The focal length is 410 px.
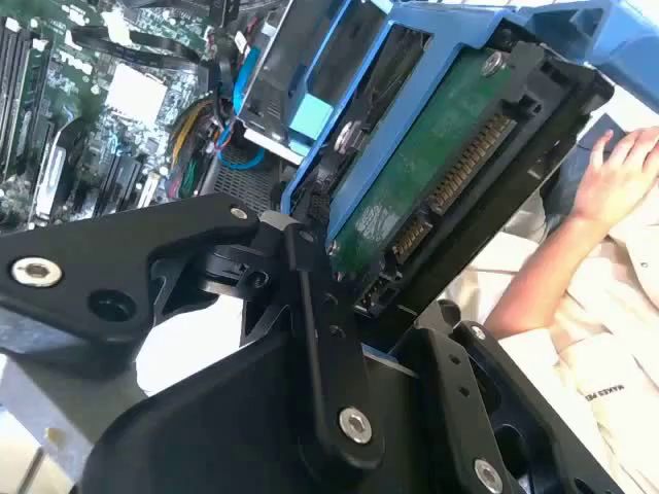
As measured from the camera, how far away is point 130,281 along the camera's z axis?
2.72 inches

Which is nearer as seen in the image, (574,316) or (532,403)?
(532,403)

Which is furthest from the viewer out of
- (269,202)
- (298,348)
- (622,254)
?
(622,254)

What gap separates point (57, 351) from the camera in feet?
0.199

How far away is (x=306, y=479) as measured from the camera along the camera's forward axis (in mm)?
61

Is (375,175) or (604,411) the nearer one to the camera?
(375,175)

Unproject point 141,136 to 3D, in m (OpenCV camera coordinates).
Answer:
(-0.188, -0.110, 0.406)

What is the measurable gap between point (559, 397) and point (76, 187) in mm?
731

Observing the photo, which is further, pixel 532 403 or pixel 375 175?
pixel 375 175

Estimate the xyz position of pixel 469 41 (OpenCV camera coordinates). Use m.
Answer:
(0.037, -0.053, 0.105)

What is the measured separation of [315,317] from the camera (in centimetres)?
8.3

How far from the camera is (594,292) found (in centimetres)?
67.7

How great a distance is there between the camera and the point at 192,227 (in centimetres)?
8.9

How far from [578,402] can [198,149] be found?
66.7cm

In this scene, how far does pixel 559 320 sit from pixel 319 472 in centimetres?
74.1

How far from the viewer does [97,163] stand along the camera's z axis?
416 millimetres

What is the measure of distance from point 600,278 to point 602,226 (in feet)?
0.424

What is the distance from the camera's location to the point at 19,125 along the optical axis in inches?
14.52

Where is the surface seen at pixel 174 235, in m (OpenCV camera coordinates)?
(-0.032, -0.002, 0.085)

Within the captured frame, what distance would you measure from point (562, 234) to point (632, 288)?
175mm

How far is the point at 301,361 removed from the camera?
0.076 meters

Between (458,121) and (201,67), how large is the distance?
0.160 metres

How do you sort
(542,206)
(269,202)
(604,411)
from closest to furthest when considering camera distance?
(269,202) < (604,411) < (542,206)
